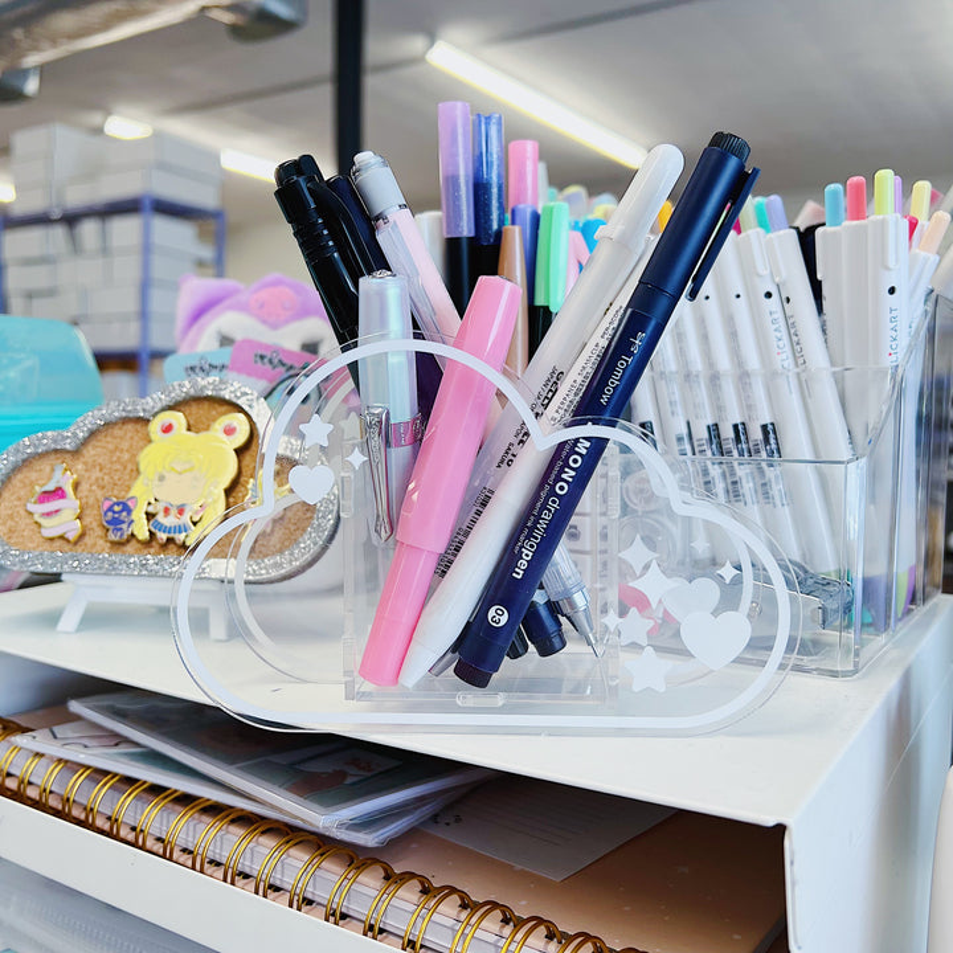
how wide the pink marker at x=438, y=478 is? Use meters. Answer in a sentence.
It measures about 0.013 m.

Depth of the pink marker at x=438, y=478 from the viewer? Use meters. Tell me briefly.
0.353 m.

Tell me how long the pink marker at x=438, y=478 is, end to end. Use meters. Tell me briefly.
Somewhere around 0.100 m.

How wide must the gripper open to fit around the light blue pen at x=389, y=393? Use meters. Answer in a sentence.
My estimate is 0.013 m.

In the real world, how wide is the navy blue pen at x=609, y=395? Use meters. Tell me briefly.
Best guess: 0.010 m.

